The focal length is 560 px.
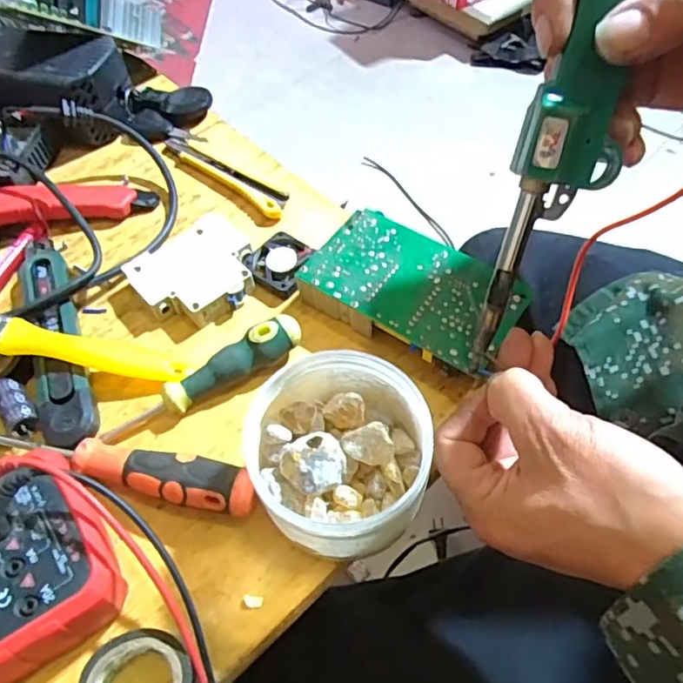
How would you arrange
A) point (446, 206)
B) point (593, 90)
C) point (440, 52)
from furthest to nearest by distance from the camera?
point (440, 52), point (446, 206), point (593, 90)

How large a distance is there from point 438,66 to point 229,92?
522mm

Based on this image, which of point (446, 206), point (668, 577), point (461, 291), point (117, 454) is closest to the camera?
point (668, 577)

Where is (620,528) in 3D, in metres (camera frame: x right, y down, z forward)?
(0.108, 0.072, 0.218)

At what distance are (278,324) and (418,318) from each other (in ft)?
0.262

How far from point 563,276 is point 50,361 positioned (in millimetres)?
445

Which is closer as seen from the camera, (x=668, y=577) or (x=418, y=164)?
(x=668, y=577)

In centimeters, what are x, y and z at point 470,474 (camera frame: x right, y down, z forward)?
(6.1, 6.3, 26.6)

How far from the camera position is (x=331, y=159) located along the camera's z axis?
1.227 m

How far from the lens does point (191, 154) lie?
0.436 meters

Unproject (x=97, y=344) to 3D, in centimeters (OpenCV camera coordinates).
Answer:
(-14.2, 0.2, 32.7)

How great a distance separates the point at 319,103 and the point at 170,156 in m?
1.010

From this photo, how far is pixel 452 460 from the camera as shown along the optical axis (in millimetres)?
272

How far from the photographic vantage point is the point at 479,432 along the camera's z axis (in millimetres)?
285

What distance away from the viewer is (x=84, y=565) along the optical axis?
245mm

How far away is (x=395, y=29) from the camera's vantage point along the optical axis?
1.472 metres

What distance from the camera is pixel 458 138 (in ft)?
4.069

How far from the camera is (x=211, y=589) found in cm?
27.2

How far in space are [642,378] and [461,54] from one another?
1226 mm

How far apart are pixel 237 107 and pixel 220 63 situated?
16.5cm

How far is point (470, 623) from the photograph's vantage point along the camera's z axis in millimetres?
371

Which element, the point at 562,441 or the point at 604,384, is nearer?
the point at 562,441

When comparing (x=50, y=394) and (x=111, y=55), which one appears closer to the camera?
(x=50, y=394)
